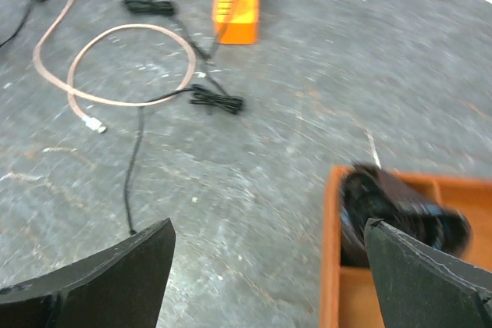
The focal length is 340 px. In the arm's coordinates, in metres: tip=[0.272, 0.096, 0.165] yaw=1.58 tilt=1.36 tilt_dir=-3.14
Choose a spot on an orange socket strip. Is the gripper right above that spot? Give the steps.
Orange socket strip: at (240, 27)
Spot straight below the gripper: (264, 290)
Offset right in the image ≈ -0.031 m
Offset up in the image ≈ 0.294 m
Image right, in the arm's axes = (cos(yaw), sin(yaw)) = (cos(1.58), sin(1.58)) = (-0.009, 1.000)
Image up, in the arm's axes = (-sin(yaw), cos(yaw)) = (-1.000, -0.009)
Move = offset right * image right + offset up * image up = -0.031 * (-0.009, 1.000) + 0.294 * (-1.000, -0.009) = (-0.294, -0.034) m
New position = tip + move = (0.272, 0.096) + (-0.294, -0.034) = (-0.022, 0.062) m
Distance to move = sqrt((-0.294)^2 + (-0.034)^2) = 0.296 m
Lined up (within 0.02 m)? 0.296 >= 0.02, so no
